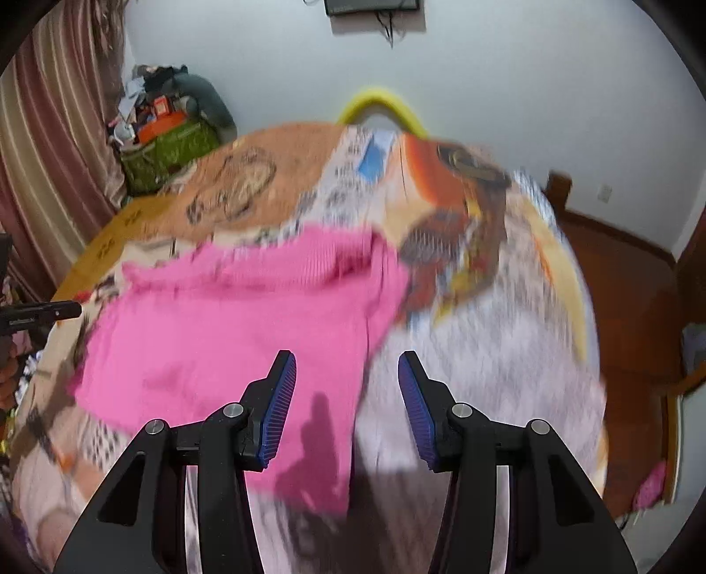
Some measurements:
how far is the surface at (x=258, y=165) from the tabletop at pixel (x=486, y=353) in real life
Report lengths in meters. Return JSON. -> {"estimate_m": 0.539}
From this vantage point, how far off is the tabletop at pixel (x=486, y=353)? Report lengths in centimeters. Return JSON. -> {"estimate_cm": 17.3}
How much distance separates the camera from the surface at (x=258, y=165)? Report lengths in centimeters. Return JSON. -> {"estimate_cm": 51.0}
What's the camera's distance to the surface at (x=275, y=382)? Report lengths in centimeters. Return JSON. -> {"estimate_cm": 9.2}
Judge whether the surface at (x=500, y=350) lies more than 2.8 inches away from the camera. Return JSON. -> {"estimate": true}
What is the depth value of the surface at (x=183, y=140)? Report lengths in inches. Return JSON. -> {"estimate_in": 44.6}
